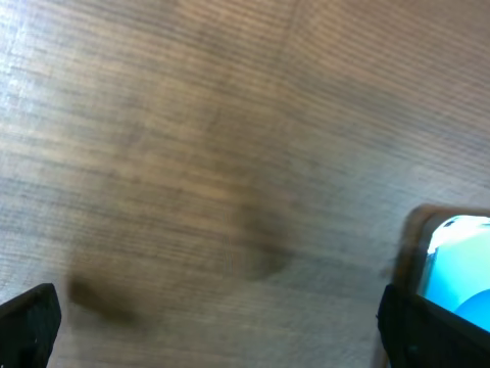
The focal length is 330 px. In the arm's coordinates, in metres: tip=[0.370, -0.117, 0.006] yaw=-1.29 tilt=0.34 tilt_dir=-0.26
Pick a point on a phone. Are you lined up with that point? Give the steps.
Phone: pixel (482, 266)
Where the gripper would land: (210, 275)
Gap right in the image: about 0.102 m
Gap up in the image: about 0.000 m
Image right, in the arm's axes = (cos(yaw), sin(yaw)) = (cos(-1.29), sin(-1.29)) = (0.277, -0.961)
Image up, in the arm's axes = (-sin(yaw), cos(yaw)) = (0.961, 0.277)
Move = gap right * image right + gap up * image up = 0.102 * (0.277, -0.961) + 0.000 * (0.961, 0.277) = (0.028, -0.098) m
Goal = tip + move = (0.370, -0.117) + (0.028, -0.098) = (0.398, -0.215) m
Distance to move = sqrt(0.028^2 + (-0.098)^2) = 0.102 m
Lined up (within 0.02 m)? 0.102 >= 0.02, so no
